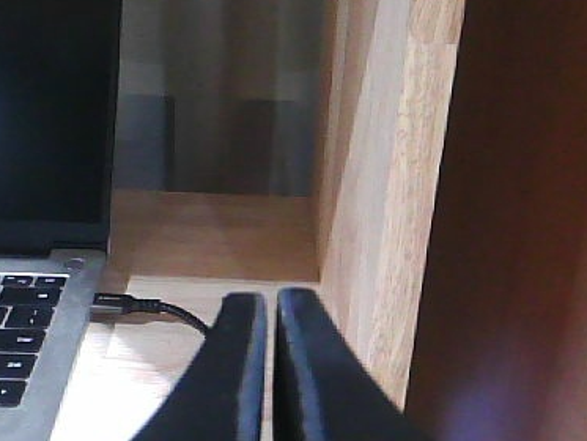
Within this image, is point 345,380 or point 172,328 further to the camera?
point 172,328

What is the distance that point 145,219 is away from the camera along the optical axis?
55.6 cm

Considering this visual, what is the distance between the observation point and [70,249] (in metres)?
0.478

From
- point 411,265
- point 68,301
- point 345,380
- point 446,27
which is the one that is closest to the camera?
point 345,380

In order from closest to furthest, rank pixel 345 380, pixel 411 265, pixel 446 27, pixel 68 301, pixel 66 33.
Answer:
pixel 345 380 < pixel 446 27 < pixel 411 265 < pixel 68 301 < pixel 66 33

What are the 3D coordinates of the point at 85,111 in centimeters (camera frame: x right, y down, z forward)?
(-13.0, -6.8, 48.0)

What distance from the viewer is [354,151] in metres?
0.360

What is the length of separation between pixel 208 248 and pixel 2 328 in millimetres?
154

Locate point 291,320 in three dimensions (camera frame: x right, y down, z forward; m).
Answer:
(0.000, 0.013, 0.105)

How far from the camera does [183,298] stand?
46.4 centimetres

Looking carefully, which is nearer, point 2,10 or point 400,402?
point 400,402

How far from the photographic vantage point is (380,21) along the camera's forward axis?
0.307 meters

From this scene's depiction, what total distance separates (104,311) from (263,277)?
0.339 ft

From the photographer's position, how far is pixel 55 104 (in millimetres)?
479

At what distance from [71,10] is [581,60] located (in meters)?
0.301

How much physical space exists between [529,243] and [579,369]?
9.4cm

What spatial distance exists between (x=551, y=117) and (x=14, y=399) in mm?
316

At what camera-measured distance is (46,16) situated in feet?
1.565

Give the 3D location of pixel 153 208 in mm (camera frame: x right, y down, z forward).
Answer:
(-104, -8, 575)

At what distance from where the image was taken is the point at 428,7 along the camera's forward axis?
256 millimetres

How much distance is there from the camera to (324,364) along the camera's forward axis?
0.308ft

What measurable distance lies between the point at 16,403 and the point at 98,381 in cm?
4.4

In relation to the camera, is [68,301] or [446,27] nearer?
[446,27]
